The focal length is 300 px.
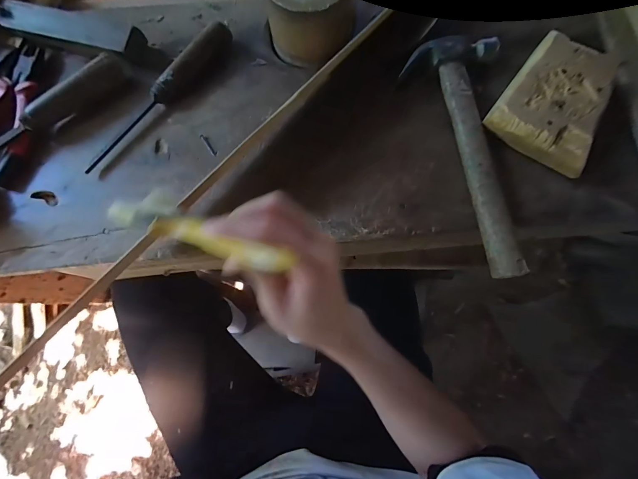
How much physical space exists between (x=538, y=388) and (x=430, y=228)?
928 millimetres

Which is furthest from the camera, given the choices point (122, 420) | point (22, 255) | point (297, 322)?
point (122, 420)

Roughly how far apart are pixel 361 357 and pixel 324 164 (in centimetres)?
20.9

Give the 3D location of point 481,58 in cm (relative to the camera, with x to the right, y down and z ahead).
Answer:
(19.3, -21.4, 35.7)

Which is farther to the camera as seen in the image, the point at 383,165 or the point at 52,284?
the point at 52,284

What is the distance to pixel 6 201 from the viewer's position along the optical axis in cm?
35.2

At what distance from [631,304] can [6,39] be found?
1.54m

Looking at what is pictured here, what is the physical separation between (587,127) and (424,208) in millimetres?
179

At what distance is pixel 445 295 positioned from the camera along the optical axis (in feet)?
3.28

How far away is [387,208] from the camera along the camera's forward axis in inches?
13.21

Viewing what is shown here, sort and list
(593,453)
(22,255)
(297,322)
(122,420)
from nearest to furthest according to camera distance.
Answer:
(297,322) < (22,255) < (593,453) < (122,420)

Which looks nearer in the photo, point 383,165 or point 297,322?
point 297,322

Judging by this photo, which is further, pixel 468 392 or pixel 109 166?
pixel 468 392

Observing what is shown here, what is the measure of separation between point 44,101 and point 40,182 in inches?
3.65

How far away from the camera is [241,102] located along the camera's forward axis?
0.37 metres

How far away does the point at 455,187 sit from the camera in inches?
13.35

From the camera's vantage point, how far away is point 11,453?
3.672 feet

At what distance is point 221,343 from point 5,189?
1.189 ft

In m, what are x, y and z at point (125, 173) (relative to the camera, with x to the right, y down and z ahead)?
(-0.230, -0.079, 0.355)

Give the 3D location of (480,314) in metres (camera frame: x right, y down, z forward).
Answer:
(0.559, 0.257, 1.028)

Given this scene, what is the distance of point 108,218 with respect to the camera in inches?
13.46

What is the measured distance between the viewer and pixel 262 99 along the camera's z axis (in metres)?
0.37

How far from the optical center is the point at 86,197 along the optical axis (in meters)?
0.35
